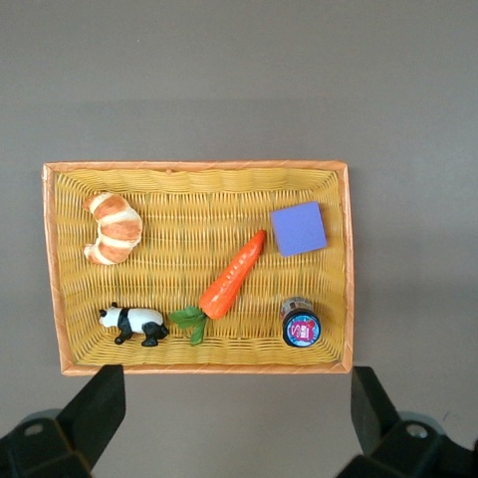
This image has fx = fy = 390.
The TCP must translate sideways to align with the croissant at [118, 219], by 18.1cm left.
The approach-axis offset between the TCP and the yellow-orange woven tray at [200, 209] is 40.1cm.
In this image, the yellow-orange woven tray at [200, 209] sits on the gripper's left.
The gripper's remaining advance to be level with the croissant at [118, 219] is 35.1cm.
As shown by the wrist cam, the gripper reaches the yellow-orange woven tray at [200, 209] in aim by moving up.
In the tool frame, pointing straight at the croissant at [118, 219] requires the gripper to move up.
